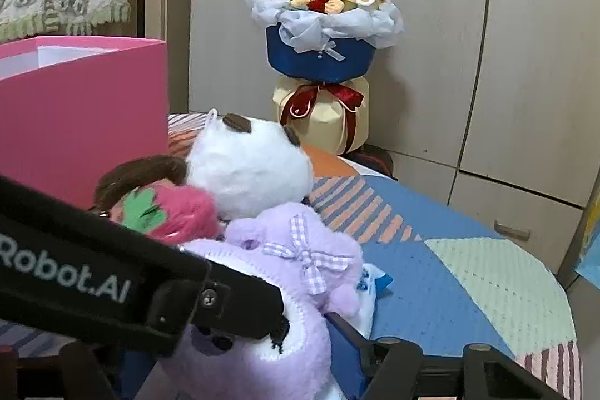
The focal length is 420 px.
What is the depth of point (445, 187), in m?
0.866
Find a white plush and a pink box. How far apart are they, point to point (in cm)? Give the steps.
White plush: at (256, 171), depth ~ 23.9 cm
Pink box: at (49, 113), depth ~ 22.9 cm
Gap in the image plane ~ 13.2 cm
Depth gap = 23.9 - 22.9 = 1.0 cm
Straight-line distance = sqrt(gap in the image plane**2 + depth gap**2) = sqrt(13.2**2 + 1.0**2) = 13.2 cm
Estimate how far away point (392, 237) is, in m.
0.289
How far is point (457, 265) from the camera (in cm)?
26.5
